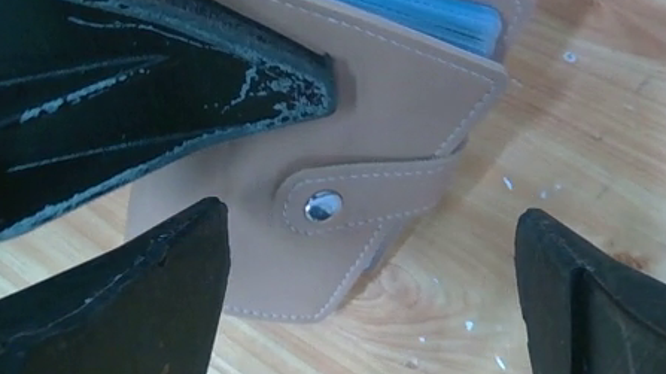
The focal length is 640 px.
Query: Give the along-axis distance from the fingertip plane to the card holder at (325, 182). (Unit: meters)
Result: ~0.007 meters.
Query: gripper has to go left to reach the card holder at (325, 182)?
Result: Yes.
